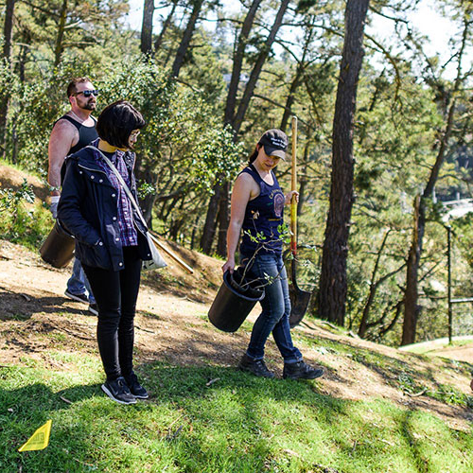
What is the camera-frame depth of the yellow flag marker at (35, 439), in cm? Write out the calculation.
Edge pixels: (50, 419), (20, 452)
Real span parallel to the image plane ~ 22.5 cm
Span in the image = sqrt((50 - 20)**2 + (452 - 419)**2) = 45 px
Focal length ~ 610 px
Distance = focal length * real span / span in the image = 610 * 22.5 / 45 = 305.0 cm
